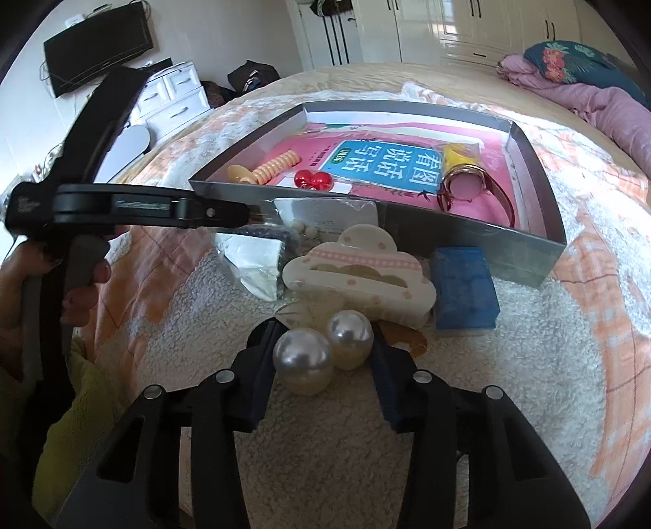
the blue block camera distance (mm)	101
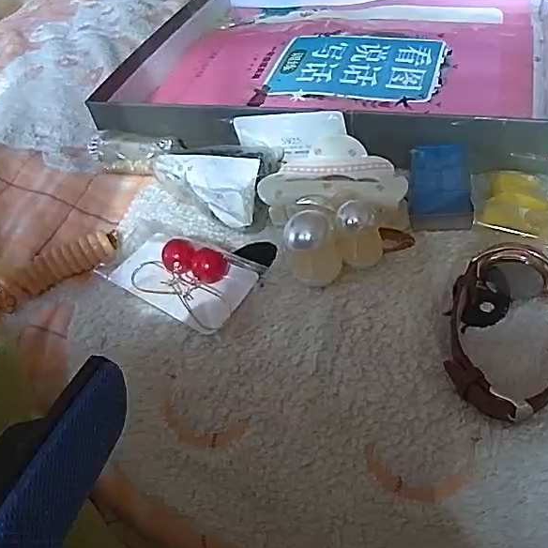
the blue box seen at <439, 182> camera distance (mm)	280
